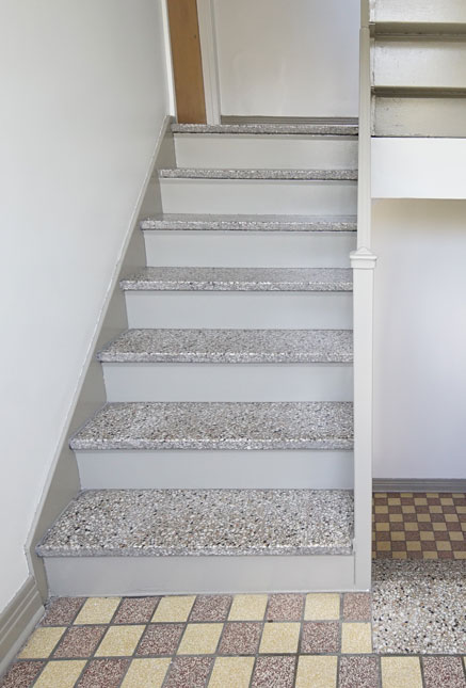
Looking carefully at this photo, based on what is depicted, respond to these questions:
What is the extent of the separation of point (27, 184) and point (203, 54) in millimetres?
2412

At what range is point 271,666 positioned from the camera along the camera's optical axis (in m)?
1.34

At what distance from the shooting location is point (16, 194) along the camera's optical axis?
153 cm

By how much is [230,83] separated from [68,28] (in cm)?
224

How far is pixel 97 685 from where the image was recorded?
4.33ft

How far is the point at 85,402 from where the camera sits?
1.94 meters

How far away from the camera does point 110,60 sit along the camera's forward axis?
2252mm

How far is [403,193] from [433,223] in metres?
1.54

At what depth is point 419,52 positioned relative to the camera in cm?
225

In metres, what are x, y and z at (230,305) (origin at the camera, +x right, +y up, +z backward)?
(-0.01, 0.16, -2.29)

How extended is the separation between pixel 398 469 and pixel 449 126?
101 inches

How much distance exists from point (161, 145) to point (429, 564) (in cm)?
224

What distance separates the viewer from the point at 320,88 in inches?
154

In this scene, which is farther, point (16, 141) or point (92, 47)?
point (92, 47)

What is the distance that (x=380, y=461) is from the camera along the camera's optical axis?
13.4ft

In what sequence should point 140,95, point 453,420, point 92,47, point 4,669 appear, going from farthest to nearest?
1. point 453,420
2. point 140,95
3. point 92,47
4. point 4,669

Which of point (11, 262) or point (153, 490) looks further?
point (153, 490)

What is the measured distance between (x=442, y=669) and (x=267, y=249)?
1.72 metres

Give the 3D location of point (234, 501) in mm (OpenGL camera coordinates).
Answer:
(3, -497, -1767)

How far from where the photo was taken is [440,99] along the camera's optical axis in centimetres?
228

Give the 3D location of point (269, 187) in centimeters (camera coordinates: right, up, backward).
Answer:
(18, 76, -271)

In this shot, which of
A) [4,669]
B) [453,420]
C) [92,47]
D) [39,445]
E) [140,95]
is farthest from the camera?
[453,420]

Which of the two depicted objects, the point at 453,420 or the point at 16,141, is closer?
the point at 16,141
